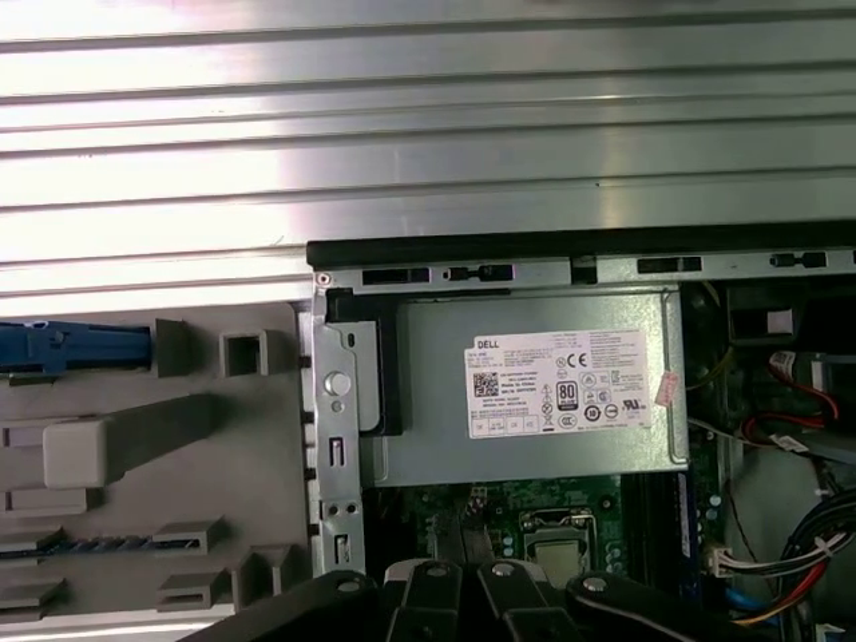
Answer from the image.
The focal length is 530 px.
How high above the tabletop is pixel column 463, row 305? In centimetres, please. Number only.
15.6

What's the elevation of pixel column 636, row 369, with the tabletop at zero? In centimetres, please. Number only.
15.4

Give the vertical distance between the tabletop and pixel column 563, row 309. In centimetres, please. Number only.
15.5

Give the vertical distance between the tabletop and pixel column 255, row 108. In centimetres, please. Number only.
0.0

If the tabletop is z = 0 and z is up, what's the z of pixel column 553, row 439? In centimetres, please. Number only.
15.3

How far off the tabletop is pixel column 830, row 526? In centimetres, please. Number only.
6.0

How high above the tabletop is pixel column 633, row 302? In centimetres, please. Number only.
15.5

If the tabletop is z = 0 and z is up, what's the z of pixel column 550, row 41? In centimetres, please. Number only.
0.0

